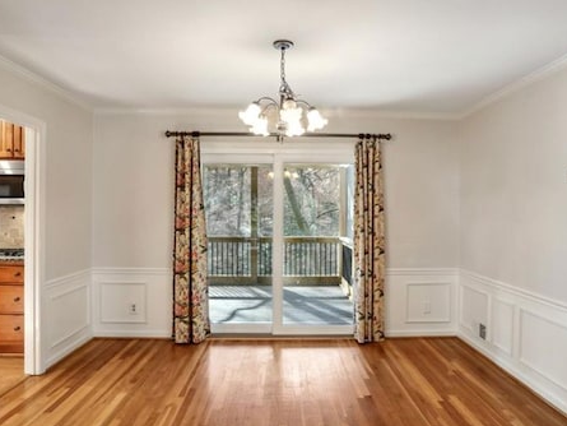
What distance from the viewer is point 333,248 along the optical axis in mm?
4967

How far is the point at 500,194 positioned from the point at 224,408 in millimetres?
3211

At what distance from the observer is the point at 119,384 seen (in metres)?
3.56

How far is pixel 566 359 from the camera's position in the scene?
297cm

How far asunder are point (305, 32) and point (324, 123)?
2.12 ft

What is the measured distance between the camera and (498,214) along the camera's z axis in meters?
3.94

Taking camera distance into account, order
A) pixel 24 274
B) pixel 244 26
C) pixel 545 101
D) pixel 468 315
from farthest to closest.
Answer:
1. pixel 468 315
2. pixel 24 274
3. pixel 545 101
4. pixel 244 26

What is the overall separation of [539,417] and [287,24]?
3.29m

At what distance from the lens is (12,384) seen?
355 centimetres

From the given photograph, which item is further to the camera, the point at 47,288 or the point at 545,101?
the point at 47,288

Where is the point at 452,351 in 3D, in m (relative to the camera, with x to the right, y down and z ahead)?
(1.85, 1.50, 4.31)

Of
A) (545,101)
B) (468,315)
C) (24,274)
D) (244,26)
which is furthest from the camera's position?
(468,315)

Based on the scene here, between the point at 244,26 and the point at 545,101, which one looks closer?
the point at 244,26

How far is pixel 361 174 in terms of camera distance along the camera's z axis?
469cm

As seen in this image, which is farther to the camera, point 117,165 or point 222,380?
point 117,165

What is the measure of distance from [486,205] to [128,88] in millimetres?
3842

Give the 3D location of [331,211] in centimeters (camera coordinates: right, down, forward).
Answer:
(60, -3, 495)

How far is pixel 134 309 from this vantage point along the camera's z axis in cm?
481

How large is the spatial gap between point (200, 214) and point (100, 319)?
172cm

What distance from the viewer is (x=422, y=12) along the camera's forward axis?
2317 mm

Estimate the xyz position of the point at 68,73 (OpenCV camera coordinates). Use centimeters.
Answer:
(-185, -120, 353)

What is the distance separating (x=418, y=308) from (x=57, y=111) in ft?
14.8

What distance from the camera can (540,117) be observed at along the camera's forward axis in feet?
10.7
